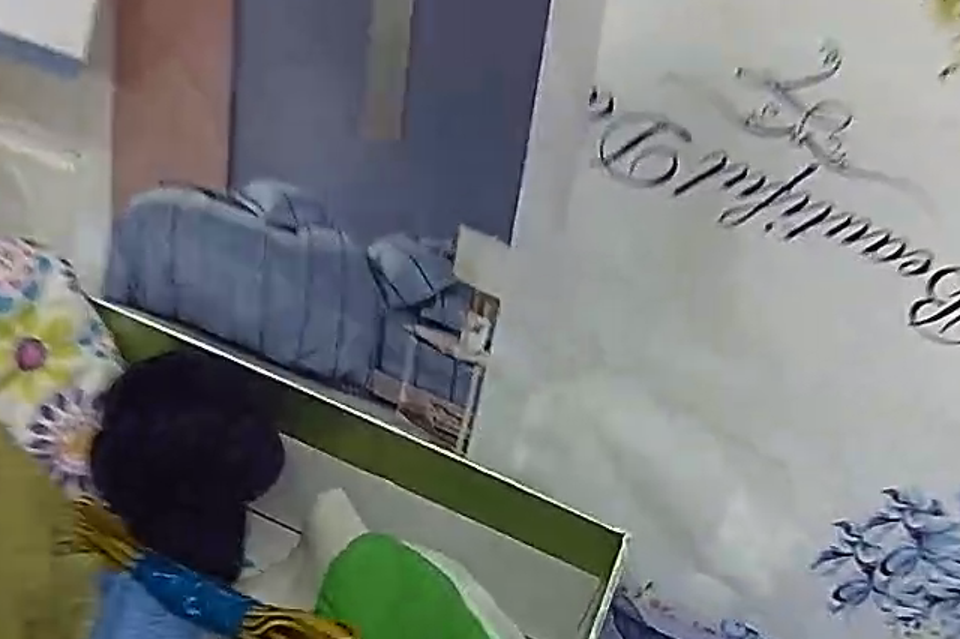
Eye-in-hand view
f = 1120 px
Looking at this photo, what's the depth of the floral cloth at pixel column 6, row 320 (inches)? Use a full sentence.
The floral cloth at pixel column 6, row 320 appears at a camera distance of 15.2 inches.
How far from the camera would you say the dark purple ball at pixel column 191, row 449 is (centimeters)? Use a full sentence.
Looking through the camera, the dark purple ball at pixel column 191, row 449 is about 37.3 centimeters away.
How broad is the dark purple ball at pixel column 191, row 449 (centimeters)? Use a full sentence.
The estimated width of the dark purple ball at pixel column 191, row 449 is 6.5 centimeters.
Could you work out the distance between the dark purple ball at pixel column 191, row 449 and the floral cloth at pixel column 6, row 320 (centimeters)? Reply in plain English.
Straight-line distance, the dark purple ball at pixel column 191, row 449 to the floral cloth at pixel column 6, row 320: 8.4 centimeters.
